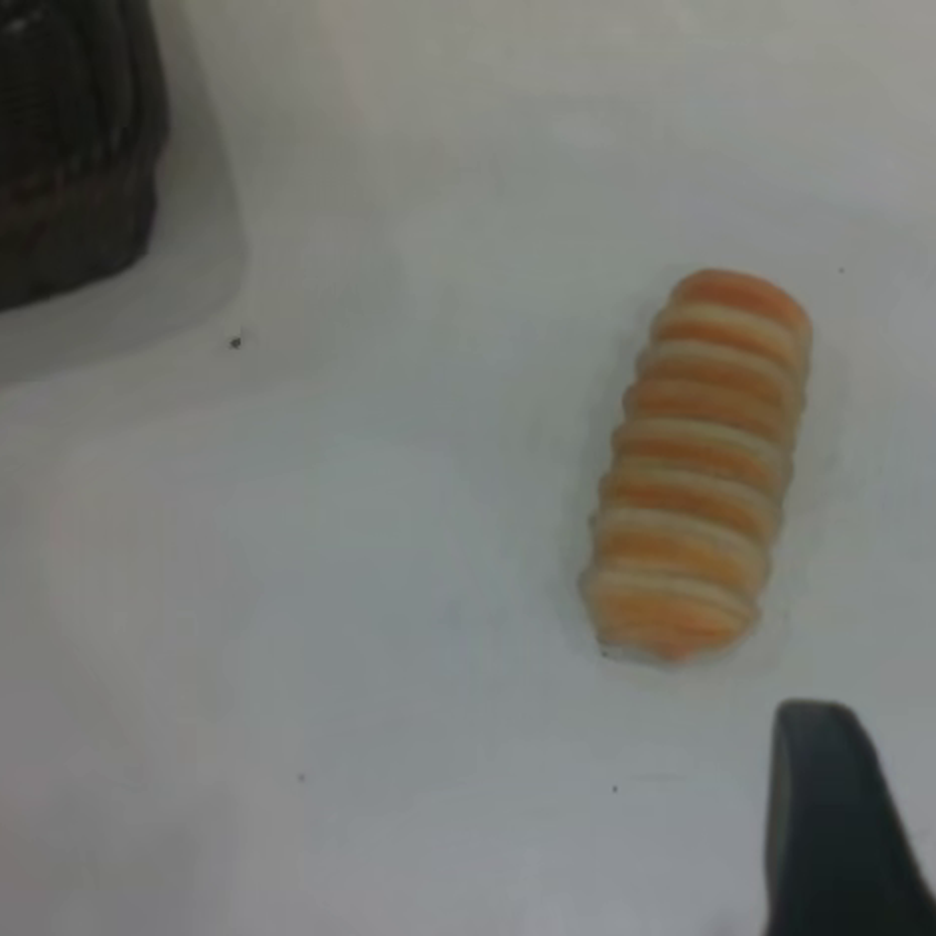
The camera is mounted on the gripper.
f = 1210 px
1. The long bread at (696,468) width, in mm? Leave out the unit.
62
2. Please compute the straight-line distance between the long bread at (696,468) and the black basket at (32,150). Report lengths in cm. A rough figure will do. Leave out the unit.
27
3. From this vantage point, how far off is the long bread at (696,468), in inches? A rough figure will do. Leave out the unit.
16
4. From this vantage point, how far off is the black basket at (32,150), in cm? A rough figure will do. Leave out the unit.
45
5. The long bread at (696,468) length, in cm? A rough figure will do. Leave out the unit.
14
